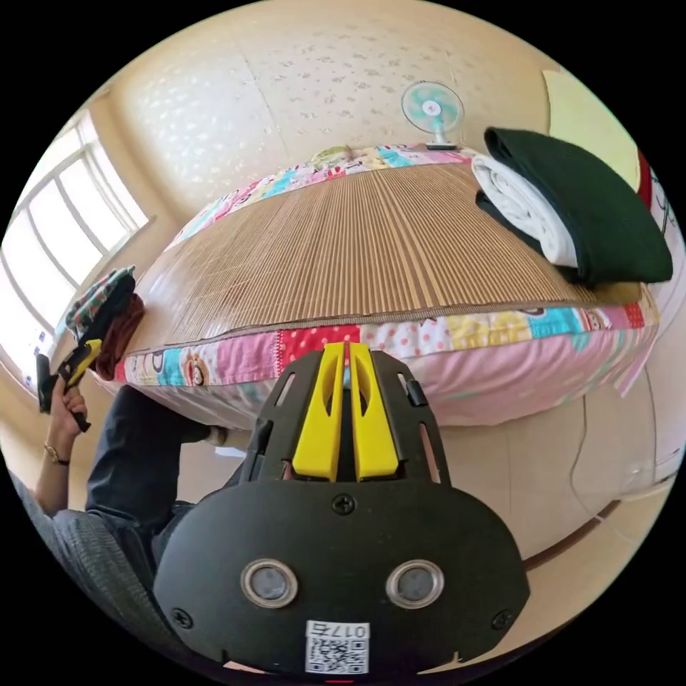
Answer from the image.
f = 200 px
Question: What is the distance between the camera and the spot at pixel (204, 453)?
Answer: 0.886 m

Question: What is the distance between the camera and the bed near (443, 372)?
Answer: 0.231 m

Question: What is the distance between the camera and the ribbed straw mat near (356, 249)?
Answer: 0.355 m

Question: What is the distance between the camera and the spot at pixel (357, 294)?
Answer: 0.291 m

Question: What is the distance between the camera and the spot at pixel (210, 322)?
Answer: 0.347 m

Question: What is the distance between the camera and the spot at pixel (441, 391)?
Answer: 0.246 m

